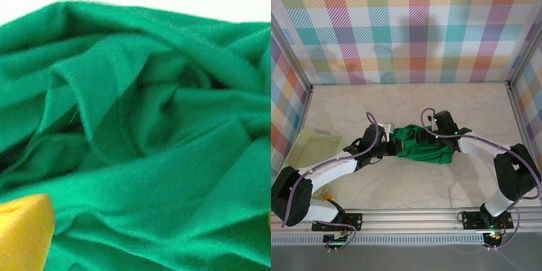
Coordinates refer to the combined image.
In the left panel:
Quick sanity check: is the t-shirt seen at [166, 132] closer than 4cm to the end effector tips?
Yes
